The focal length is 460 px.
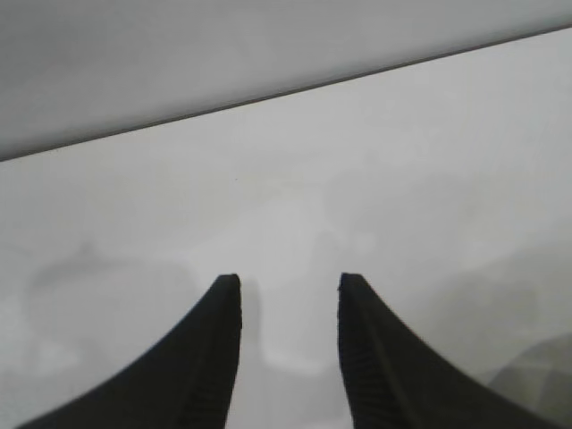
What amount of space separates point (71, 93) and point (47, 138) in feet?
0.130

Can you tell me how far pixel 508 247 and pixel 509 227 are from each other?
1.3 cm

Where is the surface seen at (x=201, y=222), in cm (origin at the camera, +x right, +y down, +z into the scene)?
(-5.1, 1.2, 26.2)

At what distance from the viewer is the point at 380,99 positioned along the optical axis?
309 mm

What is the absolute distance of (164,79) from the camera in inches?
10.20

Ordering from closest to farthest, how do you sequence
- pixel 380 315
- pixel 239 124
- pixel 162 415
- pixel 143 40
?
pixel 162 415
pixel 380 315
pixel 143 40
pixel 239 124

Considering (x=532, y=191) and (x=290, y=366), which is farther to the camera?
(x=532, y=191)

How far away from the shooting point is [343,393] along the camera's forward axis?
0.251 m

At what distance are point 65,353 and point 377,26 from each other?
253 mm

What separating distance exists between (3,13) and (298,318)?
0.647 feet

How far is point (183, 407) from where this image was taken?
0.065 m

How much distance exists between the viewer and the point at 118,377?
0.075 metres

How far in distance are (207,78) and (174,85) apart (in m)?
0.020

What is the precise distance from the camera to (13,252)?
0.785 ft

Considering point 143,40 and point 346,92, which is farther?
point 346,92

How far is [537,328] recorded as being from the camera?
10.95 inches

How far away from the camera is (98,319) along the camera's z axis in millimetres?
238

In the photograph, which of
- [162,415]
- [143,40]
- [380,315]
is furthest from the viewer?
[143,40]

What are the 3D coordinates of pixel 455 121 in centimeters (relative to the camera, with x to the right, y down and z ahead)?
(11.1, -5.4, 31.4)

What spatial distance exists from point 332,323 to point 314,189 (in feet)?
0.262

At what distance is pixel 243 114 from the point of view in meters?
0.286

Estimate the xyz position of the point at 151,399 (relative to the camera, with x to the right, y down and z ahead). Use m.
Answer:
(-0.020, 0.029, 0.067)

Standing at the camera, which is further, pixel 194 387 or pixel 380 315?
pixel 380 315
